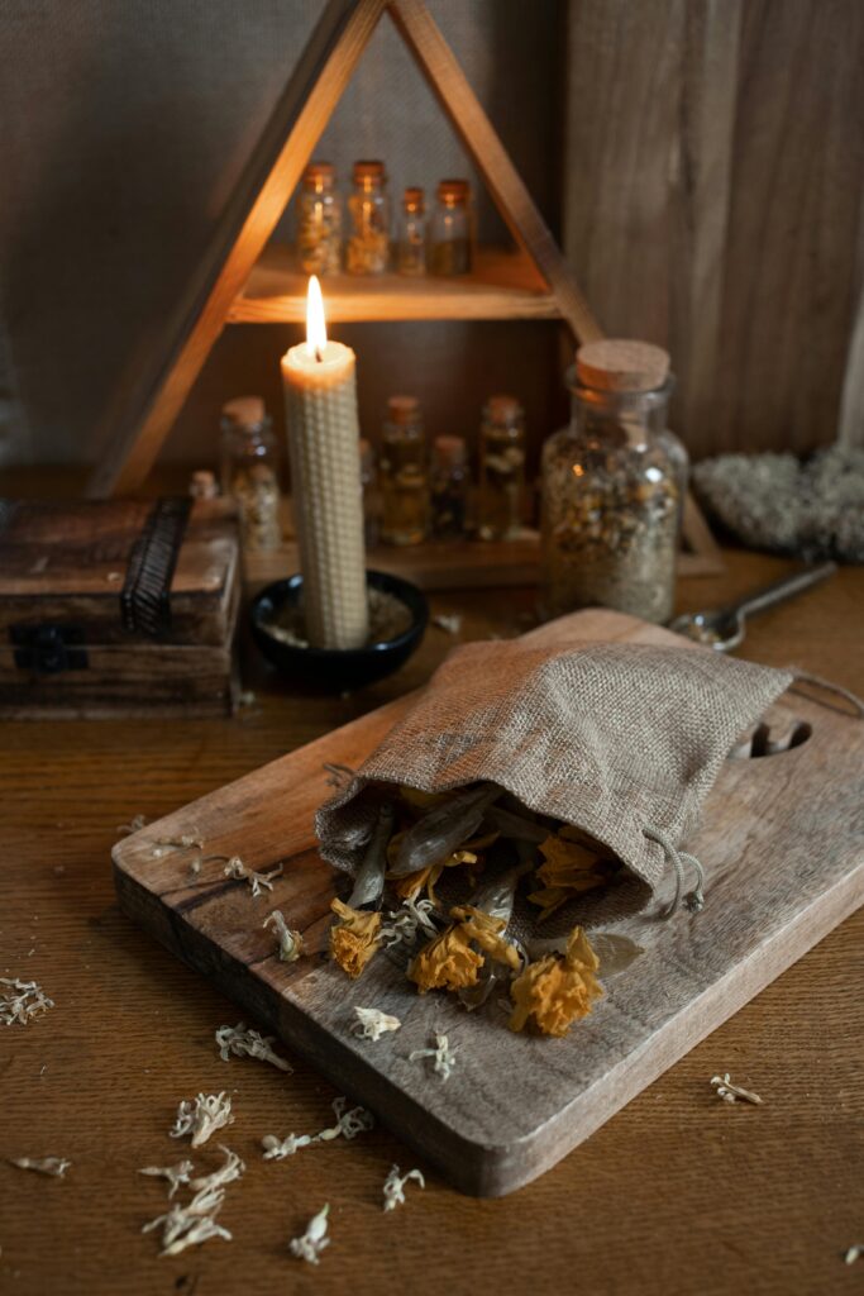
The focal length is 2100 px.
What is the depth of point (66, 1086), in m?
0.63
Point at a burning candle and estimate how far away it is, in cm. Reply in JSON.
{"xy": [327, 482], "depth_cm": 76.5}
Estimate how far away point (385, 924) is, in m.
0.65
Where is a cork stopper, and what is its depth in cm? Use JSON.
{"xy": [623, 366], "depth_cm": 78.5}
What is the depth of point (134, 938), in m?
0.68
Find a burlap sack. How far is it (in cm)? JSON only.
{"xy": [573, 742], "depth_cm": 64.6}
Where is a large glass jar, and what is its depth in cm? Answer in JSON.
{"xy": [612, 489], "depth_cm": 79.9}
